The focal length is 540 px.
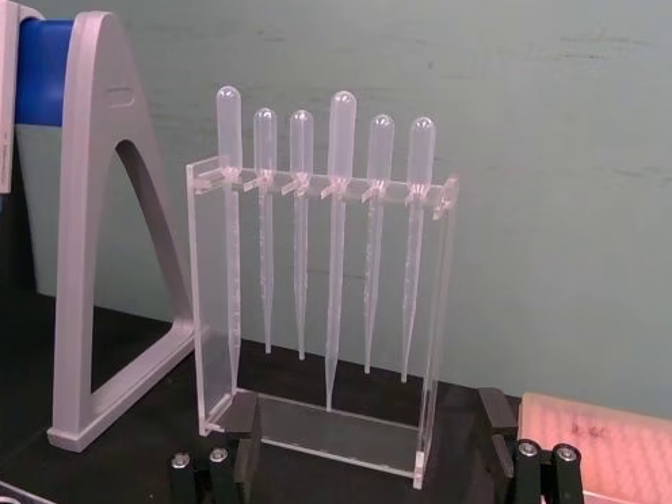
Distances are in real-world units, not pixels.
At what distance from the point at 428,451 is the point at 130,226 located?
698 mm

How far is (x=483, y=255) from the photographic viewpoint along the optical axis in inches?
27.27

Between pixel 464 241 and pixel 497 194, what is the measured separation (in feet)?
0.252

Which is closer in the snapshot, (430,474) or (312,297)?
(430,474)

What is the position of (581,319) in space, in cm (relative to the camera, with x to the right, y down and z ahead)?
(30.8, 8.4, 67.3)

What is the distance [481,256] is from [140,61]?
0.572m

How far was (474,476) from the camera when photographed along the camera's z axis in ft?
1.118

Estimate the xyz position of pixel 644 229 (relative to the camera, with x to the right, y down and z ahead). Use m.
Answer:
(0.353, -0.026, 0.611)

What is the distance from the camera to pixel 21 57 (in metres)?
0.342

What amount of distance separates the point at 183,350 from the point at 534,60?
48.3 cm

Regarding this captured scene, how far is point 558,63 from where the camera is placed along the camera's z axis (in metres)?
0.584

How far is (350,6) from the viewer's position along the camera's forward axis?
64.7 cm

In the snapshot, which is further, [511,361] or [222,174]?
[511,361]

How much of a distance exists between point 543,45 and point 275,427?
490mm

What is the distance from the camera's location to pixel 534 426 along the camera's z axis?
279 millimetres

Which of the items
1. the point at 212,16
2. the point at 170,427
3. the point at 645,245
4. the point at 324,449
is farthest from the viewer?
the point at 212,16

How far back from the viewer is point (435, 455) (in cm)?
35.6

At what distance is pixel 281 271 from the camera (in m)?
0.827

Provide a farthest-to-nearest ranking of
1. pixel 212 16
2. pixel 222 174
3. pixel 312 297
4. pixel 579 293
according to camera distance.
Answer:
1. pixel 312 297
2. pixel 212 16
3. pixel 579 293
4. pixel 222 174

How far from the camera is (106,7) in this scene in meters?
0.773

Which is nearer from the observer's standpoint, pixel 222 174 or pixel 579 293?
pixel 222 174

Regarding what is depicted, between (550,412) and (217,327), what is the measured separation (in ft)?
0.702

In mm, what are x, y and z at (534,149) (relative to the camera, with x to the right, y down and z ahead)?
(233, -120, 623)
